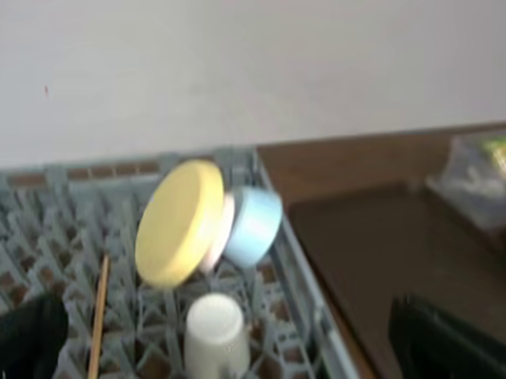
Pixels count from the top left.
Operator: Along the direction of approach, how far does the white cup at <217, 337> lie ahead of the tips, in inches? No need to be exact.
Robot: 6 inches along the approach axis.
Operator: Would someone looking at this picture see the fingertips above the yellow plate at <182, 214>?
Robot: No.
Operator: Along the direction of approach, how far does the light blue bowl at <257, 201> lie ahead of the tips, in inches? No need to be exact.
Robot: 13 inches along the approach axis.
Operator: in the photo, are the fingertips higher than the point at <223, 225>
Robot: No.
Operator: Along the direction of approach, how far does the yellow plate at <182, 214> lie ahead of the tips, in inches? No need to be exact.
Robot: 12 inches along the approach axis.
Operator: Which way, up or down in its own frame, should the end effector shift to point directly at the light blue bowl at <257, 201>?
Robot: Go down.
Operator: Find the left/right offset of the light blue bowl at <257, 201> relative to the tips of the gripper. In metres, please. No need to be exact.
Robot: Best guess: 0.04 metres right.
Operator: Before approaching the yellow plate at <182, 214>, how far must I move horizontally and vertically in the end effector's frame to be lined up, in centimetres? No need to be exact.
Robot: It's 5 centimetres left and 14 centimetres down.
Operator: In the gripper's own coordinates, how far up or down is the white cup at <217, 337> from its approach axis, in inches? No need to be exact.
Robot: Move the gripper 8 inches down.
